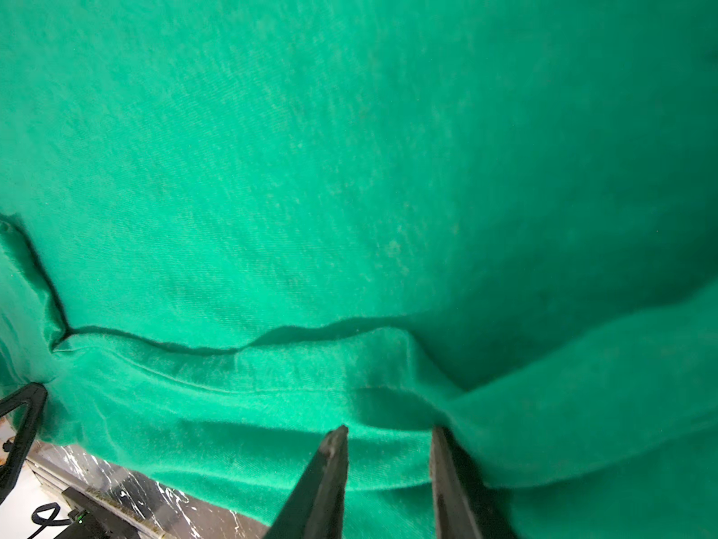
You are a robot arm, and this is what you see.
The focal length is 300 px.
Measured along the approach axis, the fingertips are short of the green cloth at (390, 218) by 2 cm.
